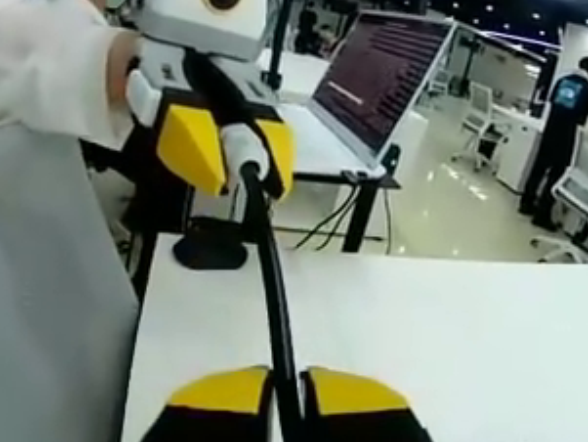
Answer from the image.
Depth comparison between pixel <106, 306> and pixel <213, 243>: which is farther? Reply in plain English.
Pixel <213, 243> is further.

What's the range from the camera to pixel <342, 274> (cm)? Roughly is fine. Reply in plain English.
About 60 centimetres.

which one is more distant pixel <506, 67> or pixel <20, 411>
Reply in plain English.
Pixel <506, 67>.

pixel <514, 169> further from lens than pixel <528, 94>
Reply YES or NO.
NO.

